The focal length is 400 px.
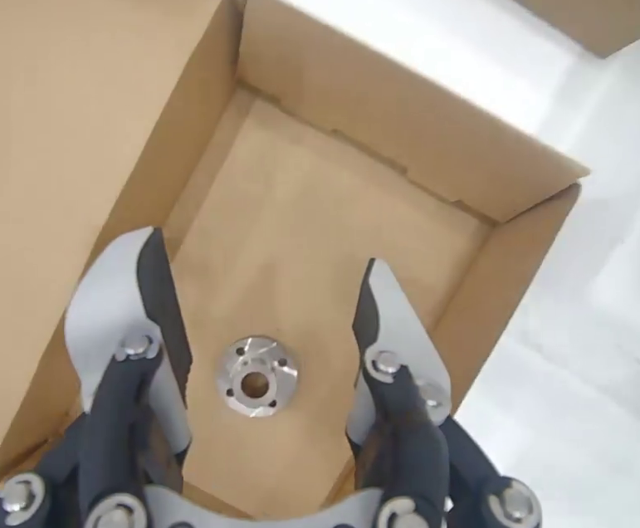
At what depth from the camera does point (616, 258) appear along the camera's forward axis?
1.011 ft

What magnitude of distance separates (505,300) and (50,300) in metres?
0.250

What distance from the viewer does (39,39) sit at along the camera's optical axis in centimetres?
20.5

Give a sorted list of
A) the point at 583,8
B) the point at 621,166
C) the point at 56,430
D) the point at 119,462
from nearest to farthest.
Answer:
the point at 119,462
the point at 56,430
the point at 583,8
the point at 621,166

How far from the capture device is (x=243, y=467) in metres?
0.276

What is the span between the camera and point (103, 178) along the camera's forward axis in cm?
19.9

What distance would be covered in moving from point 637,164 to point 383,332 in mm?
301

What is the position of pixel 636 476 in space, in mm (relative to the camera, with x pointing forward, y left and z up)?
(320, -234, -157)

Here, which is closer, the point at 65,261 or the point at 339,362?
the point at 65,261

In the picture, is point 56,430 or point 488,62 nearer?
point 56,430

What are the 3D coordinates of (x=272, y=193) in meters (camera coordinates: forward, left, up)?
(0.272, 0.032, 0.048)

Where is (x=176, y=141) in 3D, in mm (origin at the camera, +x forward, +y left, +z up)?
(225, 84, 73)

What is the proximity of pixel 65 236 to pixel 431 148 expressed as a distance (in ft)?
0.711

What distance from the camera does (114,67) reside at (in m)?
0.203

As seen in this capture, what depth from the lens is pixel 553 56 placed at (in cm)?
29.3

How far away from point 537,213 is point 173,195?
22.1 centimetres

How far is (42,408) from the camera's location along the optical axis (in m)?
0.214

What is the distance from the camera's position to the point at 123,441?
0.068m

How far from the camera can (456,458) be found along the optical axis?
0.087 meters

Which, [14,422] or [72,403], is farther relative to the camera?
[72,403]

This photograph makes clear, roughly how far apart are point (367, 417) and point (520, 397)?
25.6cm

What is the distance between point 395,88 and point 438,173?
73 mm

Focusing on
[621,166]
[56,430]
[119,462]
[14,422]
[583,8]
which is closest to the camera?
[119,462]
